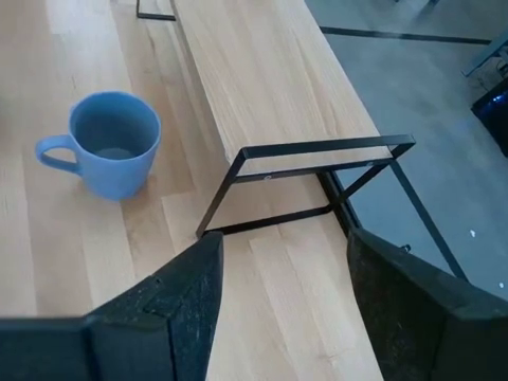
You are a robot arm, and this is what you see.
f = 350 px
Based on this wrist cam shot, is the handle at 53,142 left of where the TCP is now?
Yes
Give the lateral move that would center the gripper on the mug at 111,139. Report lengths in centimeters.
17.7 centimeters left
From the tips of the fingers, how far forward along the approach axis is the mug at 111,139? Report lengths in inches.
Approx. 12.0 inches
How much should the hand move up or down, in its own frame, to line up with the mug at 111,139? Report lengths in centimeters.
3.0 centimeters down
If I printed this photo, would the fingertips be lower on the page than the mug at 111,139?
Yes
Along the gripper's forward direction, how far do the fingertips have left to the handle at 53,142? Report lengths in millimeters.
Approx. 222 millimeters
